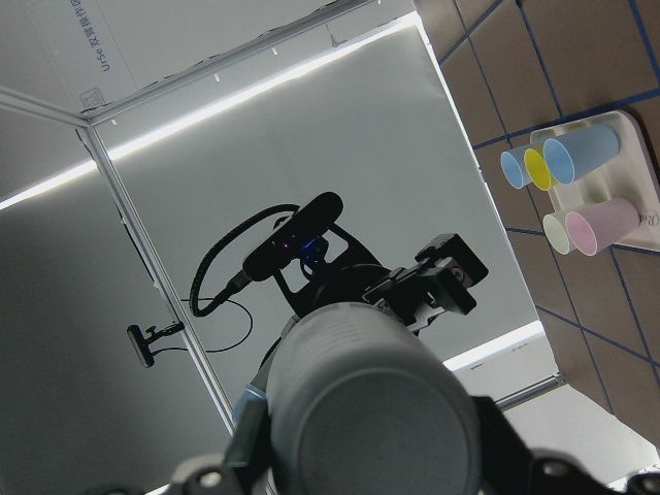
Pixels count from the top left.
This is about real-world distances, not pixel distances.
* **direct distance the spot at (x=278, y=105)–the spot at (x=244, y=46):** 1.15 m
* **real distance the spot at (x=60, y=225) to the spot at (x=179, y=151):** 0.71 m
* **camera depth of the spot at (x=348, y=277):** 0.31 m
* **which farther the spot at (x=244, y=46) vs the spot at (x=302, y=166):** The spot at (x=302, y=166)
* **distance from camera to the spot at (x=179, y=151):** 2.45 m
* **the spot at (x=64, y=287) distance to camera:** 2.47 m
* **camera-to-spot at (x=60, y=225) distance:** 2.42 m
